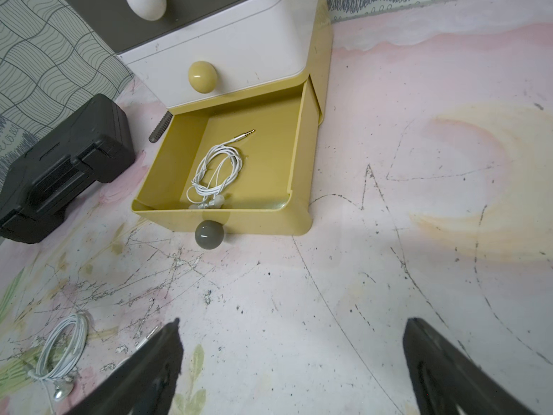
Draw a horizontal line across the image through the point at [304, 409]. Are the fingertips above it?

Yep

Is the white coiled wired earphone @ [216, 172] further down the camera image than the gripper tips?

Nope

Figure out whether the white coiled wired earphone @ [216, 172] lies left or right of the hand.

Left

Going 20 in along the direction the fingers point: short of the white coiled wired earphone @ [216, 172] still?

Nope

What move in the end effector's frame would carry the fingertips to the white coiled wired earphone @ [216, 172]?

Left 4.2 in, then down 1.3 in, then forward 9.6 in

